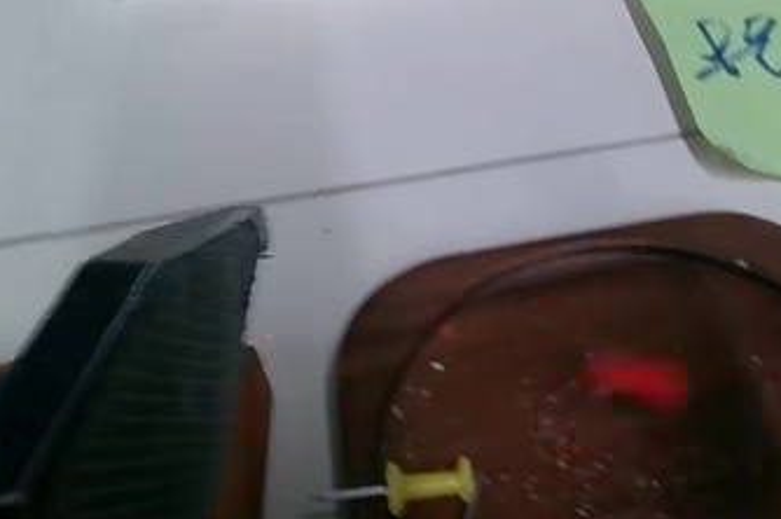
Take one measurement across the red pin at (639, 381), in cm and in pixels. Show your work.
Actual size: about 1.6 cm
Endpoints: (587, 376), (687, 387)
Apparent size = sqrt((687 - 587)^2 + (387 - 376)^2) = 101 px
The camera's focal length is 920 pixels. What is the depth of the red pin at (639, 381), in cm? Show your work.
Distance from the camera = focal length * actual size / apparent size = 920 * 1.6 / 101 = 14.6 cm
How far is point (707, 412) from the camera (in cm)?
14.8
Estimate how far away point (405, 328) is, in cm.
16.1
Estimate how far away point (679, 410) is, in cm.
14.8
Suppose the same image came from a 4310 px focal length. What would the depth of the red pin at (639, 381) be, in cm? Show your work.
Distance from the camera = focal length * actual size / apparent size = 4310 * 1.6 / 101 = 68.3 cm
